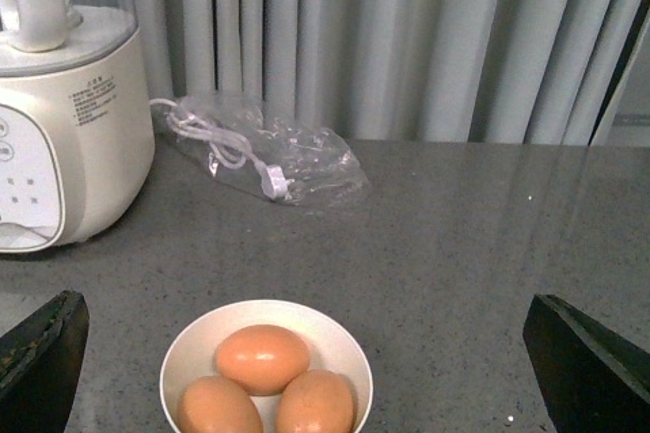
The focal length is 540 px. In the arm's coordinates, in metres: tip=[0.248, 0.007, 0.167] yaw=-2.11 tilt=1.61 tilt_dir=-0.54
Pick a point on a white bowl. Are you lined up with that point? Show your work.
White bowl: pixel (266, 395)
Going straight down, the gripper lands: below the image
Gap right in the image ≈ -0.005 m
Gap up in the image ≈ 0.149 m
Image right, in the arm's axes = (cos(yaw), sin(yaw)) = (cos(-2.11), sin(-2.11)) = (-0.513, -0.858)
Image up, in the arm's axes = (-sin(yaw), cos(yaw)) = (0.858, -0.513)
Move = gap right × image right + gap up × image up = -0.005 × (-0.513, -0.858) + 0.149 × (0.858, -0.513) = (0.130, -0.072) m
New position = tip + move = (0.248, 0.007) + (0.130, -0.072) = (0.378, -0.065) m
Length of the move = √(0.130² + (-0.072)²) = 0.149 m
Lined up (within 0.02 m)? 0.149 ≥ 0.02, so no
